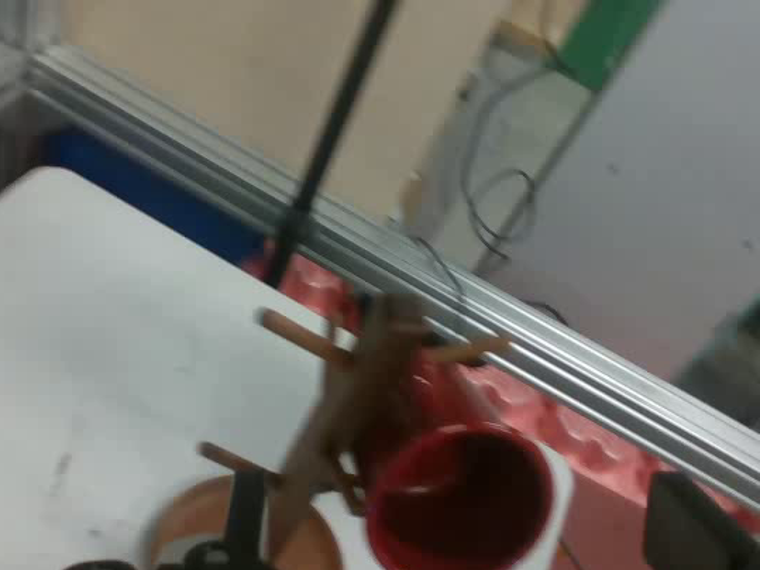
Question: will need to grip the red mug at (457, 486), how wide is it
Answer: Looks like 4.1 inches.

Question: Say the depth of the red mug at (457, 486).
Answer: Roughly 19.6 inches from the viewpoint.

